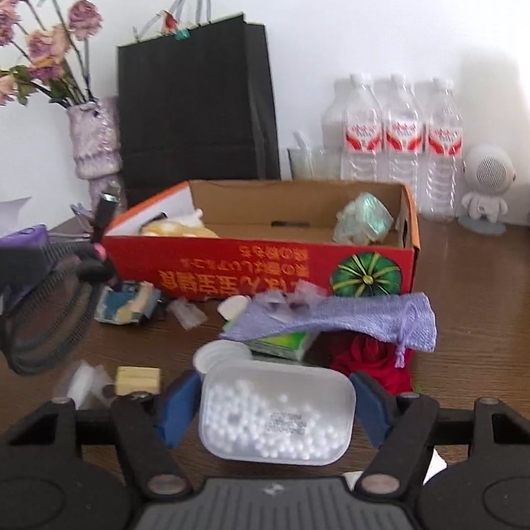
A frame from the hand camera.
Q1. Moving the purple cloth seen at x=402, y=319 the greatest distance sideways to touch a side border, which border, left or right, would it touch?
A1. left

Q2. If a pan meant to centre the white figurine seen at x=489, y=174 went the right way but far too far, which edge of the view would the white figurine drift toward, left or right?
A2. left

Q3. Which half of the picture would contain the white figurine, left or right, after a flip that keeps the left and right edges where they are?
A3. right

